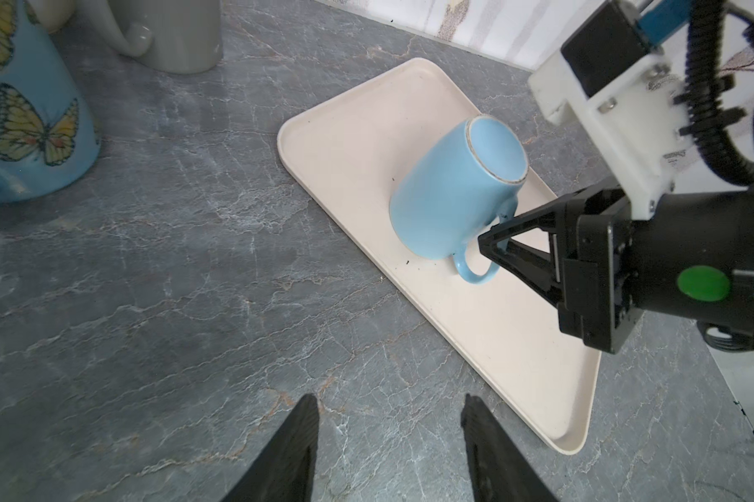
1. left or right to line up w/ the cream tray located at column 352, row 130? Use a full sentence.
In this image, the cream tray located at column 352, row 130 sits on the gripper's left.
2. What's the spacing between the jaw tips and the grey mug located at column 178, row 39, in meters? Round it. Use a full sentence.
Right now, the grey mug located at column 178, row 39 is 0.28 meters from the gripper tips.
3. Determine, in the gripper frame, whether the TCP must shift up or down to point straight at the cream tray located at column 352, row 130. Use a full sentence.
In the end effector's frame, pointing straight at the cream tray located at column 352, row 130 requires the gripper to move up.
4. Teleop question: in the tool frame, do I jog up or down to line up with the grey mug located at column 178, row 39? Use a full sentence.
In the gripper frame, the vertical direction toward the grey mug located at column 178, row 39 is up.
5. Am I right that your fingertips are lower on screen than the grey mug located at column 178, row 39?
Yes.
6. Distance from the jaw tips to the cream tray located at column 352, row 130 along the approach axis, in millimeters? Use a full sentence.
The approach depth from the fingertips to the cream tray located at column 352, row 130 is about 244 millimeters.
